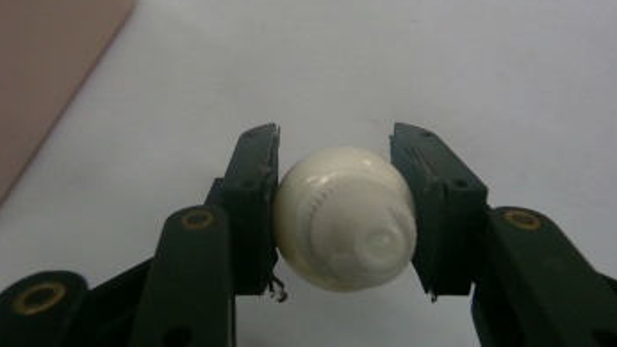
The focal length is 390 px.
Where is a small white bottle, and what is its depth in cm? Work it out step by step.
Location: (343, 200)
Edges: (344, 148), (344, 290)
Apparent size = 290 − 148 = 142 px
Real size ≈ 2.9 cm
Distance = focal length × real size ÷ apparent size = 390 × 2.9 ÷ 142 = 8.0 cm
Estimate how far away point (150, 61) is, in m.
0.180
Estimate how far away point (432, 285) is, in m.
0.078
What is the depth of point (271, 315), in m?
0.157
